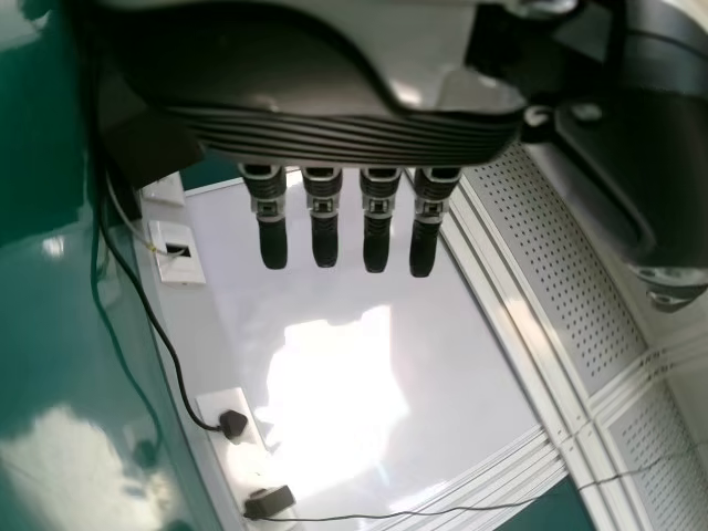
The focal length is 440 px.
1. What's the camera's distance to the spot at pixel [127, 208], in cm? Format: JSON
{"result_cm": 48.0}
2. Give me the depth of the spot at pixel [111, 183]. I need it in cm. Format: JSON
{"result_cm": 43.9}
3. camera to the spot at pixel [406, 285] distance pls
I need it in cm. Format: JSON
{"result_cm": 70.6}
